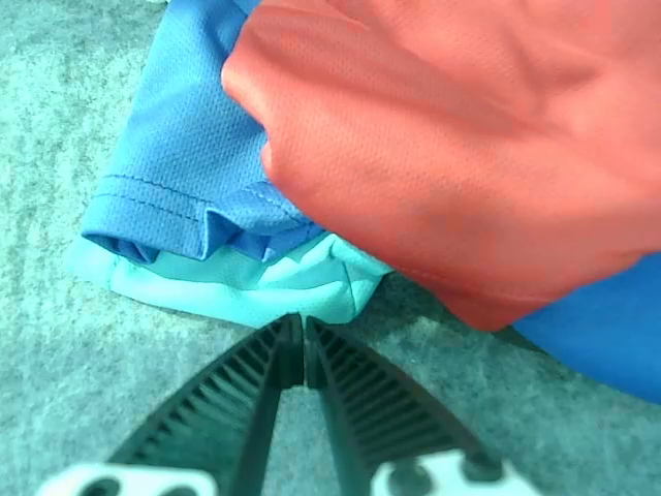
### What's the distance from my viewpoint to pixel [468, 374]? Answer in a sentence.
I'd say 14.9cm.

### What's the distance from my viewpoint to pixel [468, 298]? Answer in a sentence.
I'd say 12.4cm.

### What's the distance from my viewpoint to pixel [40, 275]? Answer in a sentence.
I'd say 16.2cm.

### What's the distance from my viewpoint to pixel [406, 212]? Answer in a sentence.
I'd say 11.4cm.

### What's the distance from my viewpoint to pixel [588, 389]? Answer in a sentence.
I'd say 14.7cm.

